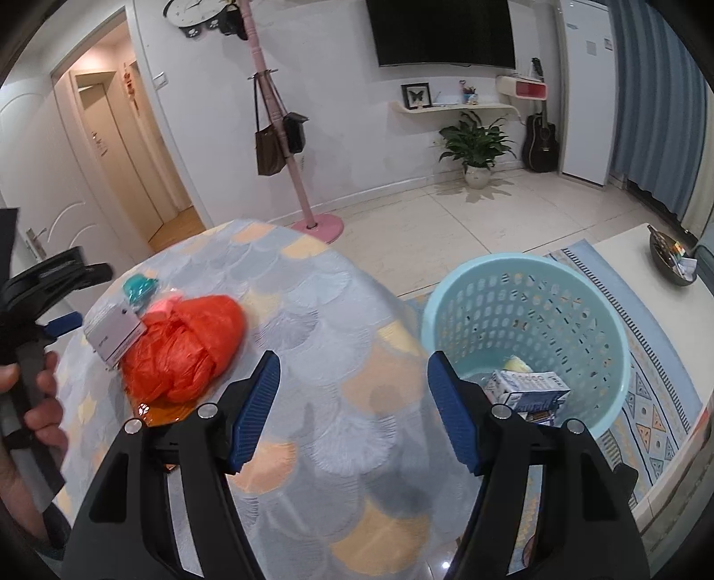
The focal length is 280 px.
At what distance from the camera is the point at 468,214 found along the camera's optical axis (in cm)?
152.8

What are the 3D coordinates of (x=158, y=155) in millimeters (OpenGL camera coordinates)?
(-2221, 1493, -2200)

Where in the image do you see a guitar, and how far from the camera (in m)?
[541,138], 1.654 m

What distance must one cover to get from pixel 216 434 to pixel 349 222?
1.669m

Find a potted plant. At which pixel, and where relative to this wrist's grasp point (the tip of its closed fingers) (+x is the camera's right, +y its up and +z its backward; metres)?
(475, 147), offset (0.759, 0.945, -1.350)

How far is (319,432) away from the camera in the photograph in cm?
15.3

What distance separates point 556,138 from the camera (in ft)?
5.455

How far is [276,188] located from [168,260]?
143.6cm

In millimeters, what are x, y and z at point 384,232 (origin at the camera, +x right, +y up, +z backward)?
(155, 322, -1533)

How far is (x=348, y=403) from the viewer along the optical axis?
0.163 meters

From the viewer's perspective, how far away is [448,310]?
0.330 metres

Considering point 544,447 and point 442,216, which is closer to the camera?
point 544,447

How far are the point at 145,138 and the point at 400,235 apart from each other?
294.5 centimetres

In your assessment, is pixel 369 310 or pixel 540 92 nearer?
pixel 369 310

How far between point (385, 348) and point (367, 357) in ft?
0.046

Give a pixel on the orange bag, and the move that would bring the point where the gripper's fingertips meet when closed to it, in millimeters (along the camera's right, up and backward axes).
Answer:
(188, 348), offset (-122, -6, -38)

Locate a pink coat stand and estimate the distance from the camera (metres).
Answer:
[286,147], 1.233 metres

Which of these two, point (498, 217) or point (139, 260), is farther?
point (139, 260)

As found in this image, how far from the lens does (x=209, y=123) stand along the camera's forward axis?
3.968 ft

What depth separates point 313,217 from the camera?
1.604 meters

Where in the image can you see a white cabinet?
(585,89)

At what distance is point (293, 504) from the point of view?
0.400ft

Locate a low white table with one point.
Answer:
(634, 254)
